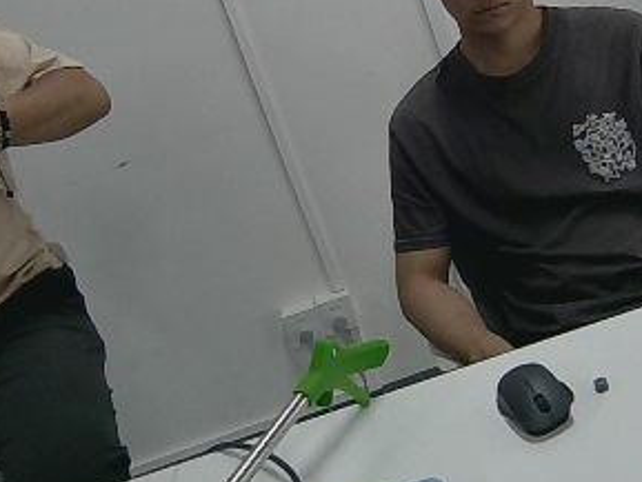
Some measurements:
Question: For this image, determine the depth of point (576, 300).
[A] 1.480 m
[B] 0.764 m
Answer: A

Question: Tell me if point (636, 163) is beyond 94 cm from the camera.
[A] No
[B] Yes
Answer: B

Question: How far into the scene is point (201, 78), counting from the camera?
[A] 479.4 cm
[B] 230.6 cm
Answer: B

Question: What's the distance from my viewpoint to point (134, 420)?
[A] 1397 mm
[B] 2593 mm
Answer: B

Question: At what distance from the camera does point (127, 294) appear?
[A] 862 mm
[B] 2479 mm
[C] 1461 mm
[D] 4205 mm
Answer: B

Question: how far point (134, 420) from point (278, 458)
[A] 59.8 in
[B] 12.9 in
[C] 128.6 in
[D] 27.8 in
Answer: A

